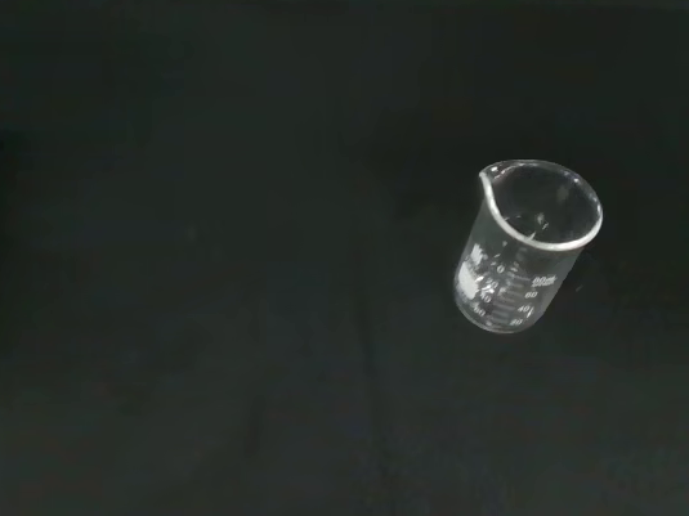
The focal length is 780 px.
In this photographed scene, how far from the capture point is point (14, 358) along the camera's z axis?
0.369 m

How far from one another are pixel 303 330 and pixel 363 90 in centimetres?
18.6

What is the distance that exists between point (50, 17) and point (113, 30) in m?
0.042

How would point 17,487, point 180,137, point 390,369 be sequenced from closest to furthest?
point 17,487
point 390,369
point 180,137

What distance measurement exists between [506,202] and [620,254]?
10.0 centimetres

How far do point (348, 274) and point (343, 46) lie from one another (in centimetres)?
19.0

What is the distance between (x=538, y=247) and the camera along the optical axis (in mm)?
349

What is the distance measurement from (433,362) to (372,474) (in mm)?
66

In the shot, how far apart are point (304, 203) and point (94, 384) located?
0.150 meters

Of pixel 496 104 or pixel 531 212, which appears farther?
pixel 496 104

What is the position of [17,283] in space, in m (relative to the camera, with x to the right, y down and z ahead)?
(-0.161, 0.013, 0.392)

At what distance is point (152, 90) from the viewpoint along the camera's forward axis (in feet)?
1.588

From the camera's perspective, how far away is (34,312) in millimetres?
384

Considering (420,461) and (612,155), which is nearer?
(420,461)

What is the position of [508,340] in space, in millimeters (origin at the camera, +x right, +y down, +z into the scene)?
(84, 42, 403)

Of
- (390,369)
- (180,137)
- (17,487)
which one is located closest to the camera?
(17,487)

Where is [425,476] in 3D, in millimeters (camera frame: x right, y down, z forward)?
(36, 98, 355)

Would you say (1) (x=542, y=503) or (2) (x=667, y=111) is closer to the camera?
(1) (x=542, y=503)

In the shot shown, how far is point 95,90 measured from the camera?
479 millimetres

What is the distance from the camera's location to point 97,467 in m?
0.342

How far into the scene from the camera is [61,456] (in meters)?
0.344

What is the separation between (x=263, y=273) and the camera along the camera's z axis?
1.351 feet

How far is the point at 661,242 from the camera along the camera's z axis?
0.456 metres
